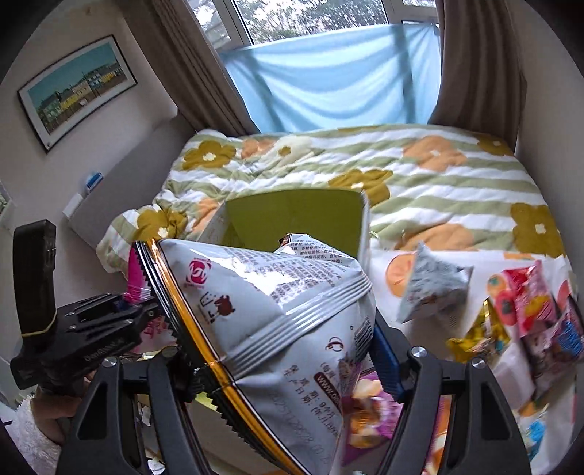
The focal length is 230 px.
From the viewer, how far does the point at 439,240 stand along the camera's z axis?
1.693ft

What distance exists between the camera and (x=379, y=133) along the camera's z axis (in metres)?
0.880

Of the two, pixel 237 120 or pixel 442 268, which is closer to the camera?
pixel 442 268

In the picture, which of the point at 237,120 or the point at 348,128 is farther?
the point at 237,120

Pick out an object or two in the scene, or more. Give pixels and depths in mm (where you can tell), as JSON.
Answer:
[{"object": "pink packet", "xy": [137, 277]}, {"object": "grey packet", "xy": [431, 288], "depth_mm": 228}]

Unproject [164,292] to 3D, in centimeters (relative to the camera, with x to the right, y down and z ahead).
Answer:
(-4.4, 1.5, 6.8)

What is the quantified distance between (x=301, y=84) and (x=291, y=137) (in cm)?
43.2

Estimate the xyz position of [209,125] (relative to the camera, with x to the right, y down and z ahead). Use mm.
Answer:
(-541, -804, 1237)

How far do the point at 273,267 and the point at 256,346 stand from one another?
0.032m

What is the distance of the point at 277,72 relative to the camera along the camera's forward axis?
102.6 centimetres

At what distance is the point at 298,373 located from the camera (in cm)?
6.5

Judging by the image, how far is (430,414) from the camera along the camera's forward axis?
0.043 meters

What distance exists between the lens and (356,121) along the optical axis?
46.42 inches

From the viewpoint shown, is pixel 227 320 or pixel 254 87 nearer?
pixel 227 320

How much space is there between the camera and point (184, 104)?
1.084 m

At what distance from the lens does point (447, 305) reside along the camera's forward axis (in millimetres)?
221

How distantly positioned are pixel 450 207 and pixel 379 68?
90.7 cm

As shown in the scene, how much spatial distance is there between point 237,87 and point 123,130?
2.496 feet
